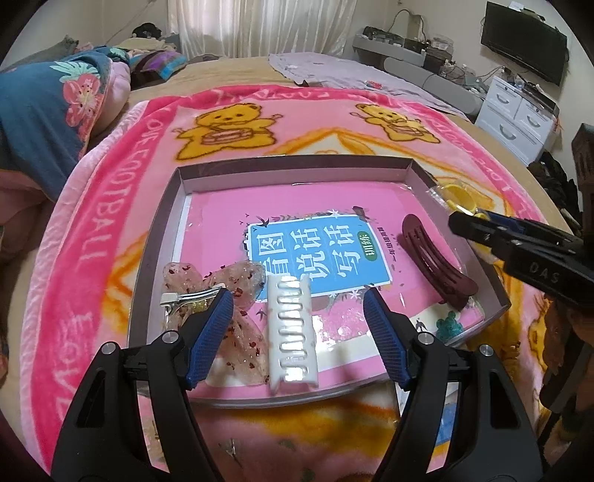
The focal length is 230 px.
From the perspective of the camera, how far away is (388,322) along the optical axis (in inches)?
3.29

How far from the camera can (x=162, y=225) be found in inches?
7.25

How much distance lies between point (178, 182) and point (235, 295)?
0.158 m

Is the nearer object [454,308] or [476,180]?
[454,308]

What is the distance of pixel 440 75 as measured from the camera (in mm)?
1378

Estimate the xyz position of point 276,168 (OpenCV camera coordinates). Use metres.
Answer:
(-0.023, -0.078, 0.254)

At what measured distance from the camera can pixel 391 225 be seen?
234mm

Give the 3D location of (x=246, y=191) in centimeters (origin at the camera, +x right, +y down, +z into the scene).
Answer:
(-5.7, -5.2, 25.6)

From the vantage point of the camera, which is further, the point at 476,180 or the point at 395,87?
the point at 395,87

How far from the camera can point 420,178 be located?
263 millimetres

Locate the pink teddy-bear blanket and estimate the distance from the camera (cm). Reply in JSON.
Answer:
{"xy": [123, 230], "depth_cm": 20.9}

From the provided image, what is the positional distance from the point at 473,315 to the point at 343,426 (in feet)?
0.528

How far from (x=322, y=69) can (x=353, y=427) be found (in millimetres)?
1138

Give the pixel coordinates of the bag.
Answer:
(459, 195)

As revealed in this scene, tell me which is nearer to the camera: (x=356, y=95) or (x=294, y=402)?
(x=294, y=402)

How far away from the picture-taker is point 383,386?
0.132 m

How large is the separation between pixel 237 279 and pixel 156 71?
43.61 inches

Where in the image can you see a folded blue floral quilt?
(41, 111)

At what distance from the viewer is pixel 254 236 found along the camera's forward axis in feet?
0.699

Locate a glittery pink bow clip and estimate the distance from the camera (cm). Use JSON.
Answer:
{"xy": [247, 282], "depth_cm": 16.2}

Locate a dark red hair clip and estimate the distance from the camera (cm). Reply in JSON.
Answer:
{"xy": [434, 263], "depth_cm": 19.4}

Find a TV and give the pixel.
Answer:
(524, 41)

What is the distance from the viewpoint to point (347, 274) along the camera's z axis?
0.191 meters
